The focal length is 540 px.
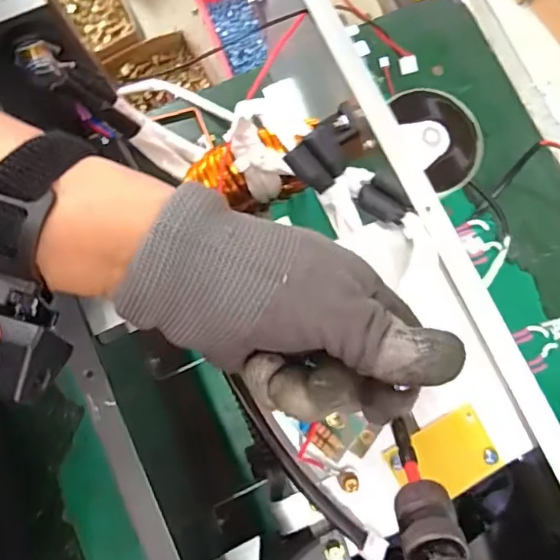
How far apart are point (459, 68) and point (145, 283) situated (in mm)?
470

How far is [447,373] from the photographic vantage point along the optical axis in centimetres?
20.6

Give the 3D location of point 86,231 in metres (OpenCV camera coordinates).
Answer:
(-0.075, -0.020, 0.212)

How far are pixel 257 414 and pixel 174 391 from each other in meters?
0.182

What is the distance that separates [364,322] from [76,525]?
412 millimetres

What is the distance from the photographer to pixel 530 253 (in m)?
0.528

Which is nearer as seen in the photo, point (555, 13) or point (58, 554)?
point (58, 554)

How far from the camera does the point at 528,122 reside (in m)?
0.536

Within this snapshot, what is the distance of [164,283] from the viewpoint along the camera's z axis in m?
0.210

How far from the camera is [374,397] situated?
0.738ft

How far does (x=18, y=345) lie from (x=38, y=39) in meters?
0.227

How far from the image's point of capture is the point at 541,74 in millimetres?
556

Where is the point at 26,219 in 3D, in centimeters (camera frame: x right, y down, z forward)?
(-9.4, -2.4, 20.3)

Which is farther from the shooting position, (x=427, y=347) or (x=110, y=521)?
(x=110, y=521)

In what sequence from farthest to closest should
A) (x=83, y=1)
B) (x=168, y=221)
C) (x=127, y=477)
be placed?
(x=83, y=1) > (x=127, y=477) > (x=168, y=221)

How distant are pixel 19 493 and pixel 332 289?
15.59 inches

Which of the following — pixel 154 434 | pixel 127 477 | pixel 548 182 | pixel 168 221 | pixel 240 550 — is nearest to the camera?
pixel 168 221

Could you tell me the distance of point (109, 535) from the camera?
1.663 ft

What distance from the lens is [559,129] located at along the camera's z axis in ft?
1.814

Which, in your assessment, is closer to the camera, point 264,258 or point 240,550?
point 264,258

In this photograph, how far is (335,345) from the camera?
210mm

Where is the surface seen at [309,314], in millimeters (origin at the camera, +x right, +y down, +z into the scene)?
(11, 12, 205)
